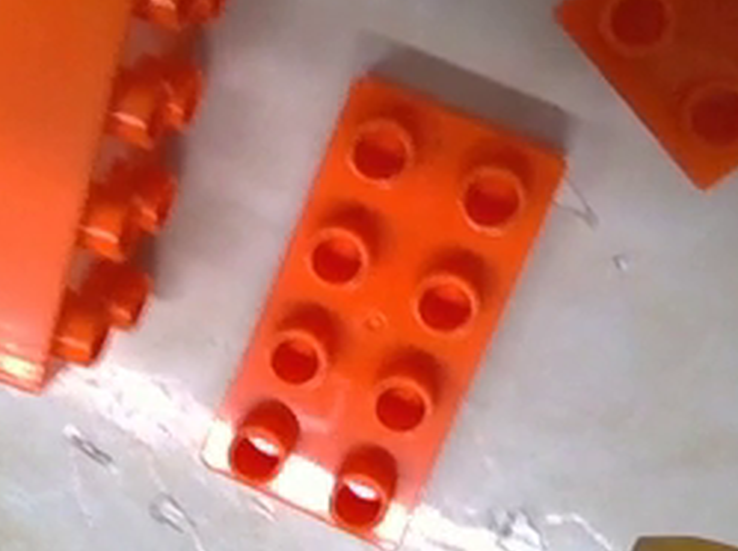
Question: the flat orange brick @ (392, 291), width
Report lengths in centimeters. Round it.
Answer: ~3 centimeters

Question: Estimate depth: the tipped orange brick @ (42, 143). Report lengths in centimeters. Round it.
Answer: ~15 centimeters

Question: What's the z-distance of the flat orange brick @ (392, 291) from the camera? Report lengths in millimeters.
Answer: ~164 millimeters

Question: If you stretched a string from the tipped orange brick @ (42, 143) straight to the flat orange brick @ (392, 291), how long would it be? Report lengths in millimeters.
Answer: ~53 millimeters

